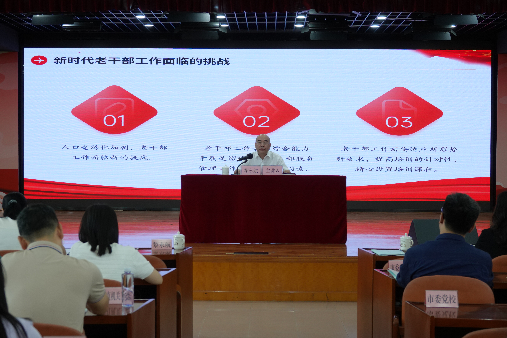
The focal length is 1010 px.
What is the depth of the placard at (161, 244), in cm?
746.0
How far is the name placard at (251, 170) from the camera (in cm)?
1152.0
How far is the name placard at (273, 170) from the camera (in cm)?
1152.0
